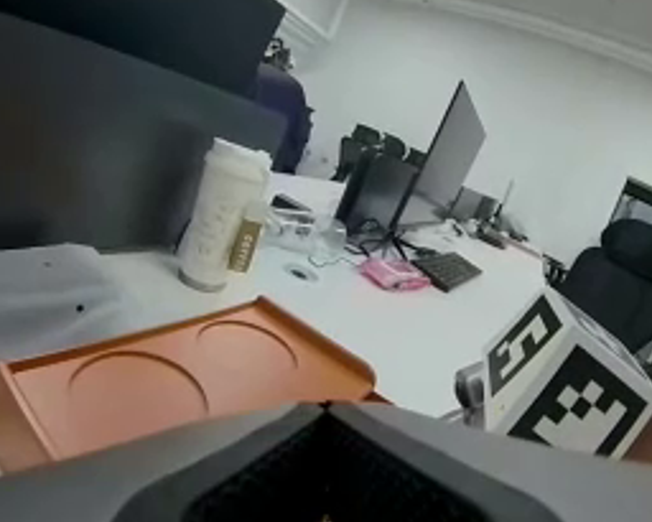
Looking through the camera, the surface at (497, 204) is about 131.5 in away.
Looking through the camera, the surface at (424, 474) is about 2.8 in away.
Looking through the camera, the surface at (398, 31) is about 153.3 in away.
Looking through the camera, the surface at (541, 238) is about 138.0 in away.
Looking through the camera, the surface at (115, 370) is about 8.9 in away.
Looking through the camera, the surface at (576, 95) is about 125.1 in away.
